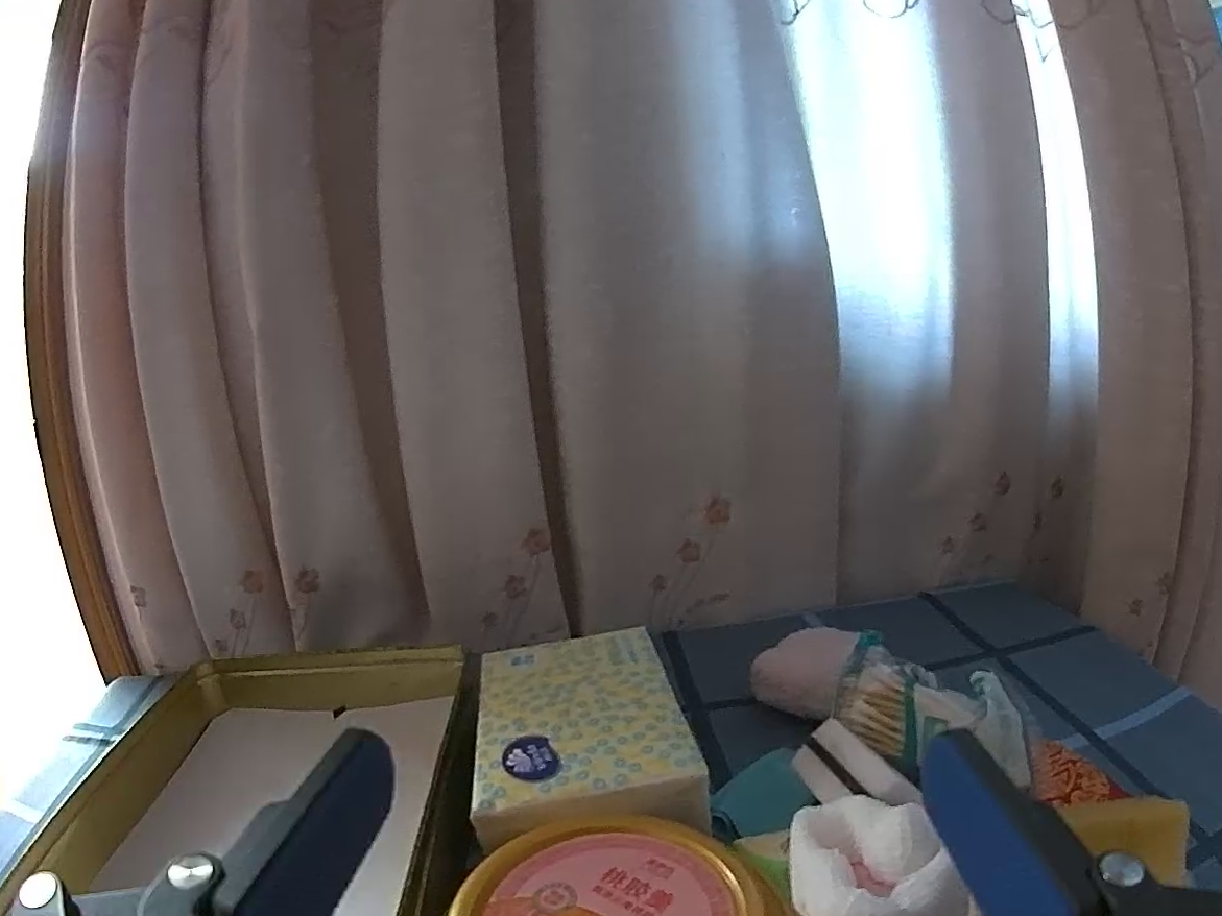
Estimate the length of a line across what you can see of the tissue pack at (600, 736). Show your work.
Physical size: about 9.0 cm
Opposite edges: (475, 749), (690, 727)
Size in the image = sqrt((690 - 475)^2 + (749 - 727)^2) = 216 px
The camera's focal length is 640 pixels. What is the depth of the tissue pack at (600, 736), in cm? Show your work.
Distance from the camera = focal length * physical size / size in the image = 640 * 9.0 / 216 = 26.7 cm
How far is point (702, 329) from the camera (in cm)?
38.3
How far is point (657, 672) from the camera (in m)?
0.30
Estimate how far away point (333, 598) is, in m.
0.41
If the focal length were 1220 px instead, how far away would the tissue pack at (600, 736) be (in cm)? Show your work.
Distance from the camera = focal length * physical size / size in the image = 1220 * 9.0 / 216 = 50.8 cm
